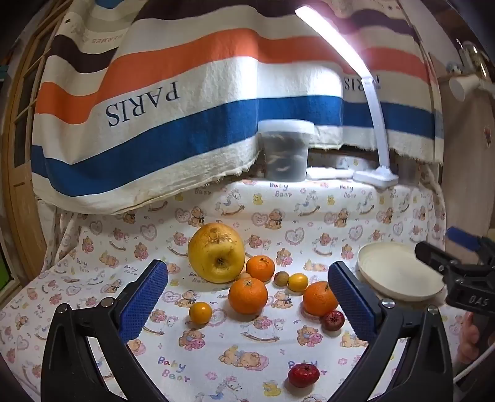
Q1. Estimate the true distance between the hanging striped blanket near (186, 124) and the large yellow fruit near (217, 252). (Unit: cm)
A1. About 18.8 centimeters.

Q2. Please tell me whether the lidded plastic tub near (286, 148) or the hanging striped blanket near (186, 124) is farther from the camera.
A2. The lidded plastic tub.

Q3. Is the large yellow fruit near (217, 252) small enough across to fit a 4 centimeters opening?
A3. No.

